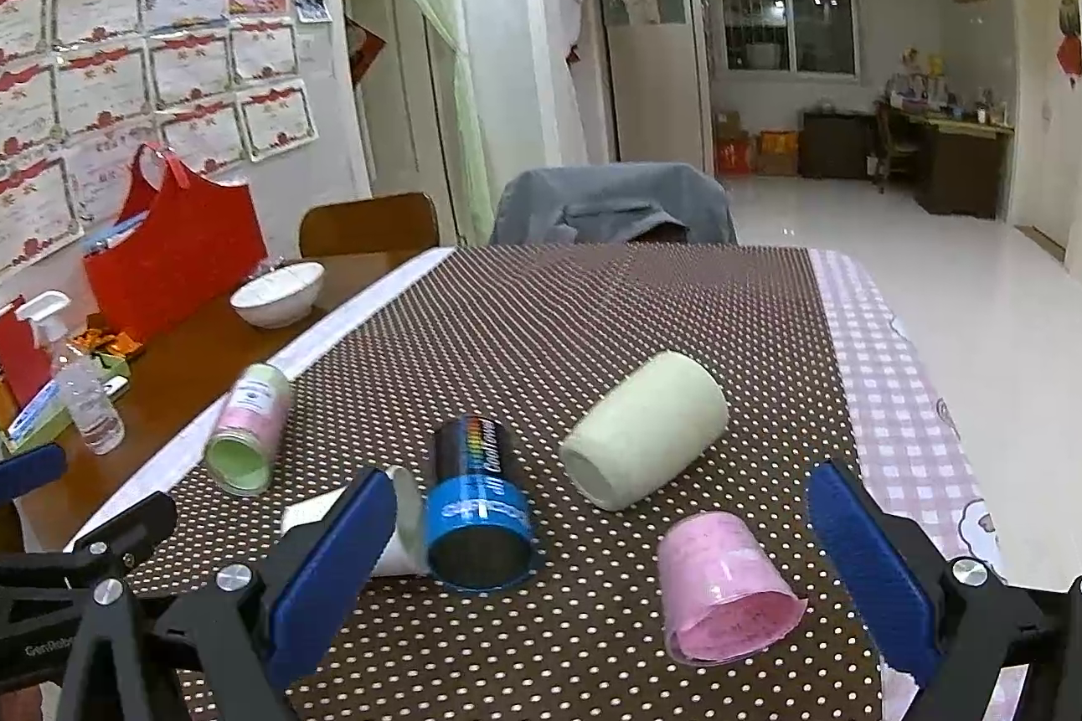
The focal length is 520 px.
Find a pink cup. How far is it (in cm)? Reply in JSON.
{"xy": [721, 584], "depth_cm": 21.5}
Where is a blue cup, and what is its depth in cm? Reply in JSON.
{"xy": [478, 509], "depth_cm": 26.8}
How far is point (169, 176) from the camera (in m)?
0.705
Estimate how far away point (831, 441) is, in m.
0.364
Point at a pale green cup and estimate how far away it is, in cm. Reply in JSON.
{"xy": [641, 442], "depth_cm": 31.5}
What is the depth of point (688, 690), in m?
0.213
